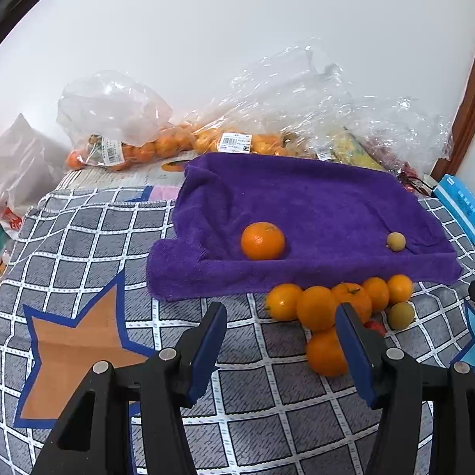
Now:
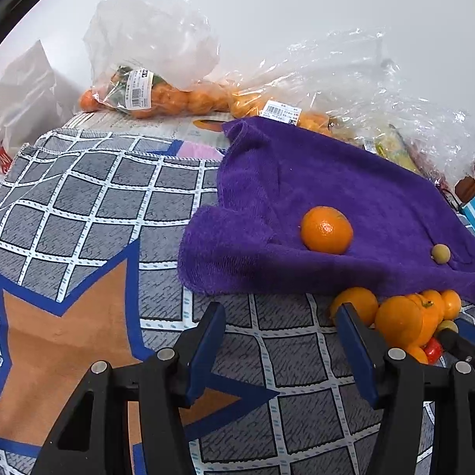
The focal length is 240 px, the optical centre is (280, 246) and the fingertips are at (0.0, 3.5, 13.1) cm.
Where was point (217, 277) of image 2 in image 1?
[173, 288]
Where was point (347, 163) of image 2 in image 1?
[299, 175]
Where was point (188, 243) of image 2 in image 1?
[150, 267]
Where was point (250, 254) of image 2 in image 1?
[189, 269]
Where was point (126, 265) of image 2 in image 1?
[116, 288]
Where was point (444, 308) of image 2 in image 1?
[389, 292]
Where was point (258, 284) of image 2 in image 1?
[203, 290]
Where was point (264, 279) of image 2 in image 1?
[206, 286]
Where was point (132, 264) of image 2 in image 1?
[120, 287]
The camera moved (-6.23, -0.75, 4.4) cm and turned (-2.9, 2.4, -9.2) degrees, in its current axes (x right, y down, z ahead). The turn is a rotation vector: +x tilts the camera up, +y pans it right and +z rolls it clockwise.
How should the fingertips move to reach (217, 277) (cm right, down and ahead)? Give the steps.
Match in image 1: (173, 288)
Lens distortion: too large to triangulate
Depth by eye ~ 13.1 cm
Right of the camera ~ -3.6 cm
Down from the camera ~ 1.7 cm
Offset = (right, down, depth) - fingertips = (-3.6, 1.7, 13.1) - (0.0, 3.5, 13.1) = (-3.6, -1.8, 0.0) cm
Would closing now pinch that exact spot? maybe
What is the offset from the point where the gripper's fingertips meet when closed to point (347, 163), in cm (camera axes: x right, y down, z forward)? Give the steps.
Match in image 1: (299, 175)
Lens distortion: too large to triangulate
Depth by eye ~ 31.3 cm
Right of the camera ~ 9.4 cm
Down from the camera ~ -11.7 cm
Offset = (right, down, depth) - fingertips = (9.4, -11.7, 31.3) - (0.0, 3.5, 13.1) = (9.4, -15.2, 18.2) cm
Would closing now pinch that exact spot? no
